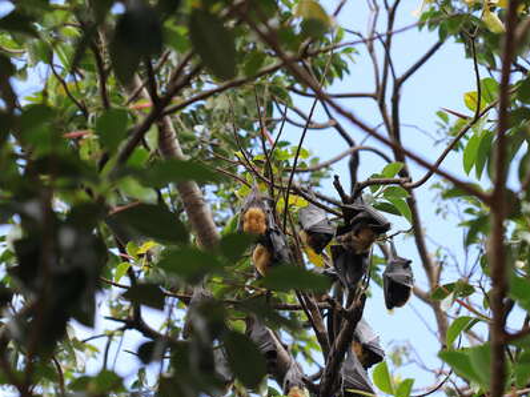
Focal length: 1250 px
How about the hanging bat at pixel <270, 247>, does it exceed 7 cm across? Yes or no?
Yes
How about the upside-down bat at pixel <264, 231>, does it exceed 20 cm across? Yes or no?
No
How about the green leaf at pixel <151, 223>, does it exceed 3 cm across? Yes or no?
Yes
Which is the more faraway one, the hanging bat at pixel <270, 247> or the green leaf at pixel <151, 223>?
hanging bat
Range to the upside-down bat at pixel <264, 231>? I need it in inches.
144.1
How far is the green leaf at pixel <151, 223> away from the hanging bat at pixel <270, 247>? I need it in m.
1.509
